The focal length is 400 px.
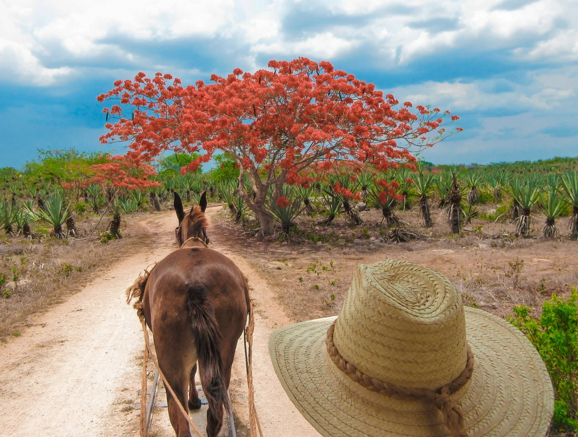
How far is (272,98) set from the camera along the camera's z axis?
41.9ft

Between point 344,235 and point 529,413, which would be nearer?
point 529,413

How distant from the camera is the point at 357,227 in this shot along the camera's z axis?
1512 centimetres

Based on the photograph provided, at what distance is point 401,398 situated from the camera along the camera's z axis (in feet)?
4.81

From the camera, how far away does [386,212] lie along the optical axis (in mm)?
13984

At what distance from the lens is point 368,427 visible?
4.93ft

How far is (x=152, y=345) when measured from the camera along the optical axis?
203 inches

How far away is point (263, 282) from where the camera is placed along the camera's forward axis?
28.2ft

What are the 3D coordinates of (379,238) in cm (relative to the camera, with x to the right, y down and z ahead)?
(302, 66, 1330)

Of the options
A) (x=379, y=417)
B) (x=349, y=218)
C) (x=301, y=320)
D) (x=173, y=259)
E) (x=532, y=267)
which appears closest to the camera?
(x=379, y=417)

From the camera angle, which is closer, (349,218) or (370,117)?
(370,117)

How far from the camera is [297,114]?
42.7 ft

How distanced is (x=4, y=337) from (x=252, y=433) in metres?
5.17

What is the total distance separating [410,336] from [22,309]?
7253mm

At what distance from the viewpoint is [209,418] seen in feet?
8.86

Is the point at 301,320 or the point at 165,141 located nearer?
the point at 301,320

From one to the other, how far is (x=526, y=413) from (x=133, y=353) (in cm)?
471

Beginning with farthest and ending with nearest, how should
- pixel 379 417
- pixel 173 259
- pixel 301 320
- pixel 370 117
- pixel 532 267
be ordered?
pixel 370 117
pixel 532 267
pixel 301 320
pixel 173 259
pixel 379 417

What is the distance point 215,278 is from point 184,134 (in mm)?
10889

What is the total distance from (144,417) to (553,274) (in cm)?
697

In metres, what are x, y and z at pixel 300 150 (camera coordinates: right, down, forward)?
(0.37, -2.24, 13.05)

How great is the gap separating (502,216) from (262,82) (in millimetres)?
9759

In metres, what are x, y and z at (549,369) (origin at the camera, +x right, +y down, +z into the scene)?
(2.10, 1.22, 3.20)
